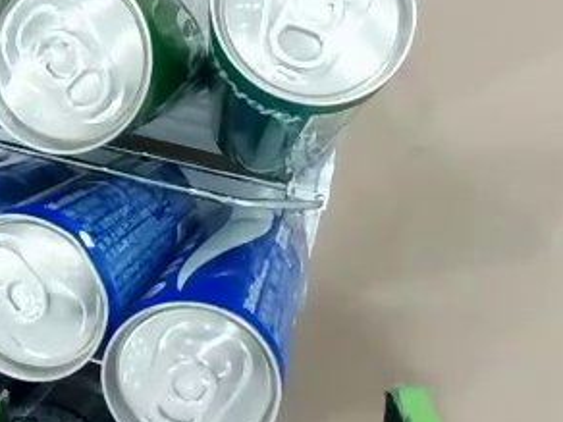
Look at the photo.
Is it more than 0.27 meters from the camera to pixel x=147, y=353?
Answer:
No.
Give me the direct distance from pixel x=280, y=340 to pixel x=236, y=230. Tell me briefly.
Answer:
Looks like 0.077 meters.
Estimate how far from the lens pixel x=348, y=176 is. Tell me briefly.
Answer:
Around 0.320 meters.
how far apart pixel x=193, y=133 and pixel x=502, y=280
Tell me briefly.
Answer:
Straight line: 0.163 meters.
